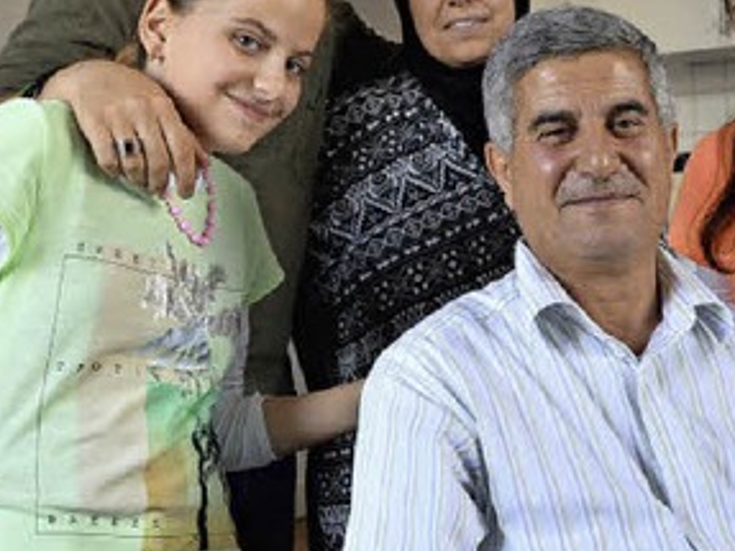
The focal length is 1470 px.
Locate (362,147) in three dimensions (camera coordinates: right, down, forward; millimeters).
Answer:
(-6, -161, 1852)

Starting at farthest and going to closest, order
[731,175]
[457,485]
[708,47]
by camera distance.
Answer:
[708,47], [731,175], [457,485]

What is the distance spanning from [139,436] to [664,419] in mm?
464

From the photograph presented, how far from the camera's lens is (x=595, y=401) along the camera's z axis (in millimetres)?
1296

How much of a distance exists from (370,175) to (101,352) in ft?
1.99

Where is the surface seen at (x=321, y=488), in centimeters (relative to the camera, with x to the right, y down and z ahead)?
(-6, 27, 188)

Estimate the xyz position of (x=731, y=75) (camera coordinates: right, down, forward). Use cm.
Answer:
(99, -55, 392)

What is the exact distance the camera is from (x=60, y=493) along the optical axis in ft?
4.18

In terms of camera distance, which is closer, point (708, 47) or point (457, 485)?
point (457, 485)

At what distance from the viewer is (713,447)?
129cm

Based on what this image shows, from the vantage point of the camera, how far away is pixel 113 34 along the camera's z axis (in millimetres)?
1734

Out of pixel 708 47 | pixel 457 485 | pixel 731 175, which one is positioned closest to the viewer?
pixel 457 485

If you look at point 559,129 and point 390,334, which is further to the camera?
point 390,334

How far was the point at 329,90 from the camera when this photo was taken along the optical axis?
75.9 inches

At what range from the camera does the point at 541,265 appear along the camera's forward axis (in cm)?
140

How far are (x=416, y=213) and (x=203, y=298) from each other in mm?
450

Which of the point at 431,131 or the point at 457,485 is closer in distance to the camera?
the point at 457,485

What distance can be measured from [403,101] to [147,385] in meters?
0.65

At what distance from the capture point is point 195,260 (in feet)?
4.65

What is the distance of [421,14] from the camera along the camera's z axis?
1.91 m

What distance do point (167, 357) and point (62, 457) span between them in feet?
0.46

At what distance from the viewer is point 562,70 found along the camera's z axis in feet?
4.53

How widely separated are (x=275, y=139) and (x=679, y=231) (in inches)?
20.2
